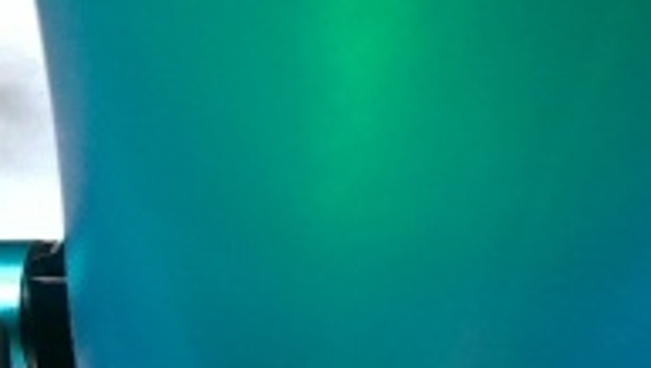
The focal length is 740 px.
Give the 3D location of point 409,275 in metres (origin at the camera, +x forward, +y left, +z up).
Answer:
(0.048, -0.005, -0.006)

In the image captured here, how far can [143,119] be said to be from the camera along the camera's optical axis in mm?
47

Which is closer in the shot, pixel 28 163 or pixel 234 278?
pixel 234 278

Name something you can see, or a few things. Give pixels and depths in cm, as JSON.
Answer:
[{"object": "bottle", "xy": [433, 160], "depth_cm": 4.4}]

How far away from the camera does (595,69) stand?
0.042 meters

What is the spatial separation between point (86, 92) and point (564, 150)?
0.031m

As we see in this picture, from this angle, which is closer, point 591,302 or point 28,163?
point 591,302

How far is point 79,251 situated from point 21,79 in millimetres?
282

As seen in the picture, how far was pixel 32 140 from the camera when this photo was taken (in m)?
0.284

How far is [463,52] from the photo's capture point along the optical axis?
0.041m

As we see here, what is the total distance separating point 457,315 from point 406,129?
0.014 m

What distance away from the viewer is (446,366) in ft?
0.170

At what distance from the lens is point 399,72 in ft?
0.136

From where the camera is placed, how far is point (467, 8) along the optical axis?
4.0 cm

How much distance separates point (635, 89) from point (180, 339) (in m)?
0.035

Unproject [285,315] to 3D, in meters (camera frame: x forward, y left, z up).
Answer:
(0.051, 0.003, -0.009)

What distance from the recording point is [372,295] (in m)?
0.049
